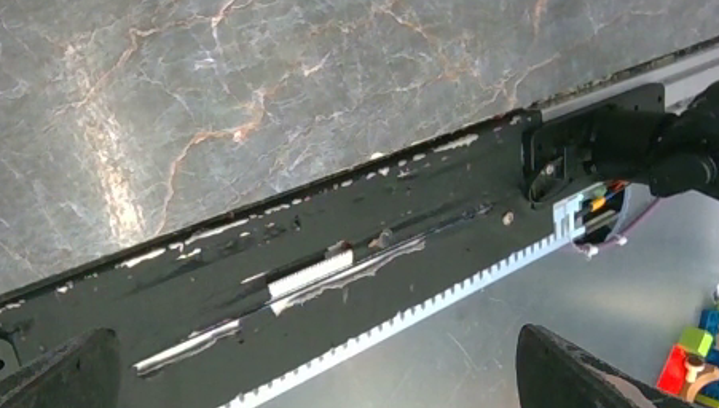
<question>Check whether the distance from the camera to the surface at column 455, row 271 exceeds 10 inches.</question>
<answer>yes</answer>
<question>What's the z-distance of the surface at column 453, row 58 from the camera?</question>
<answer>20.1 inches or so.</answer>
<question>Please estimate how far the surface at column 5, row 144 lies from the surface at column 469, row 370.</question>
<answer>roughly 16.0 inches</answer>
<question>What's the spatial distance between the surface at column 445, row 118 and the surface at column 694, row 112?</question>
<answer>It comes to 7.5 inches.</answer>
